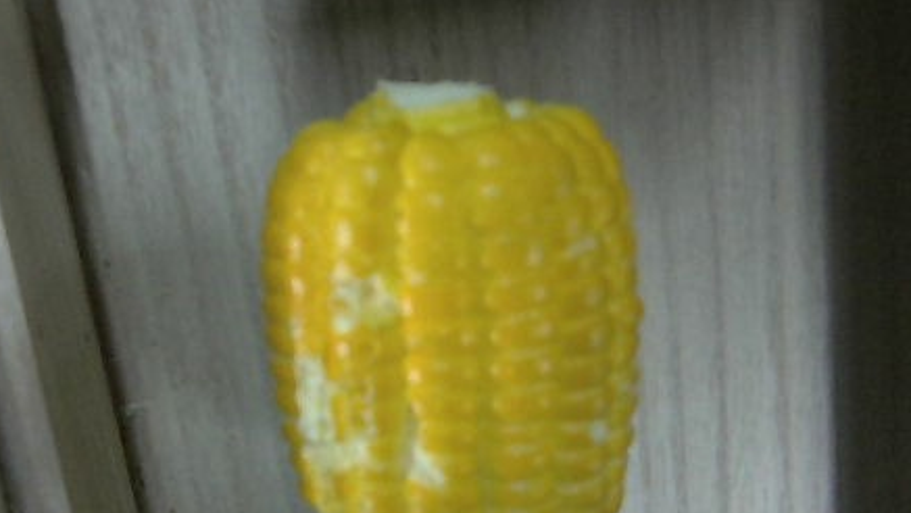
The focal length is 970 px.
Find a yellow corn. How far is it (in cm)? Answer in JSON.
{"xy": [453, 311], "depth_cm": 10.9}
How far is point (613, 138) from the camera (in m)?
0.18
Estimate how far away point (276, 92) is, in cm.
17.4
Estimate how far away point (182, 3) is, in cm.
16.9
